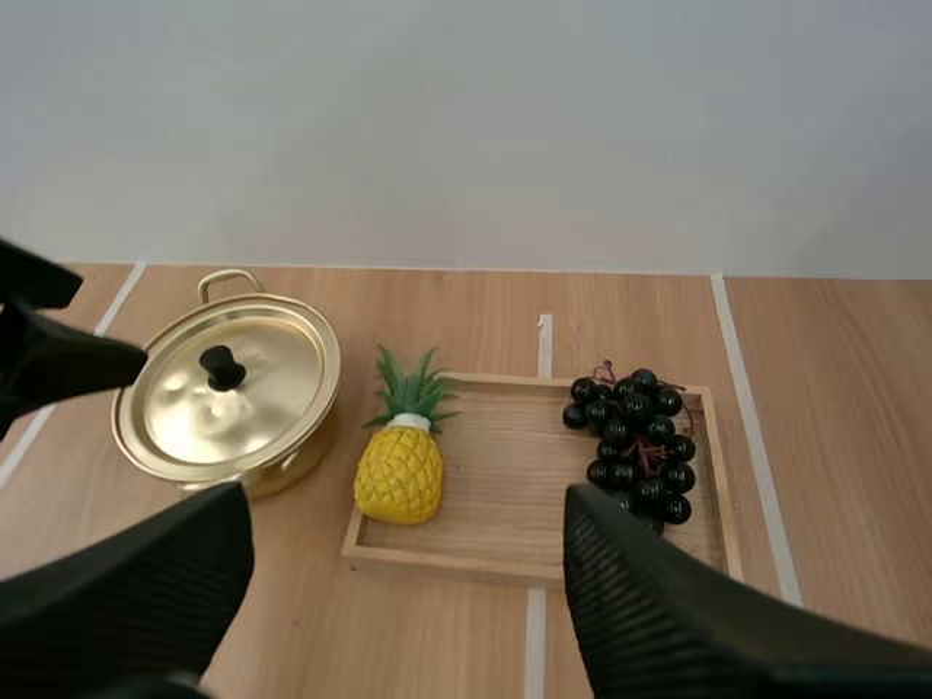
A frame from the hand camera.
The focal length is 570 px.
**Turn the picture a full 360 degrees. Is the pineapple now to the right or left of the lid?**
Right

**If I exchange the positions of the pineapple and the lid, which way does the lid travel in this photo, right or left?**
Right

